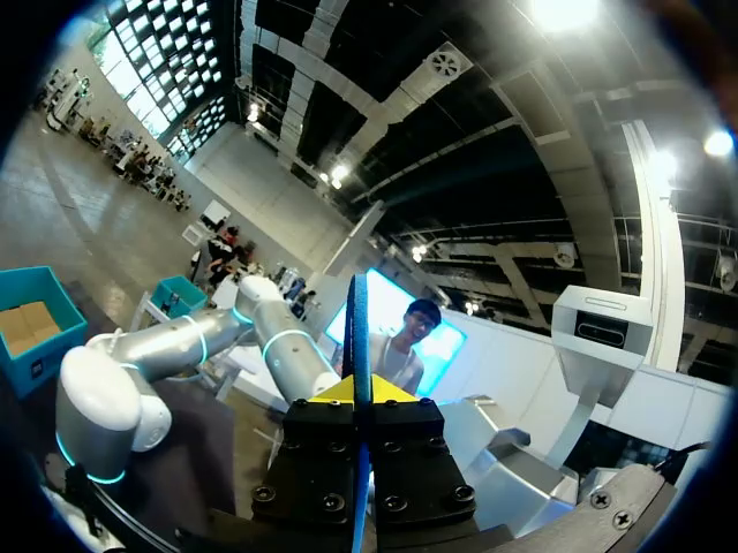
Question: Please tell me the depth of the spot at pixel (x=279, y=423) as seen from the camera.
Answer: Roughly 2.18 m.

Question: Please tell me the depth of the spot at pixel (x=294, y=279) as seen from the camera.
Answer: Roughly 4.90 m.

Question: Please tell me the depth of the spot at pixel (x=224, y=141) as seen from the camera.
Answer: Roughly 5.91 m.

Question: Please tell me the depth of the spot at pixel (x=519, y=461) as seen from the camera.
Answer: Roughly 0.23 m.

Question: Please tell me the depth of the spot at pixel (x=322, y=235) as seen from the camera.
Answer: Roughly 7.22 m.

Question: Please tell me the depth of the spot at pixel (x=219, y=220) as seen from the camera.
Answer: Roughly 5.89 m.

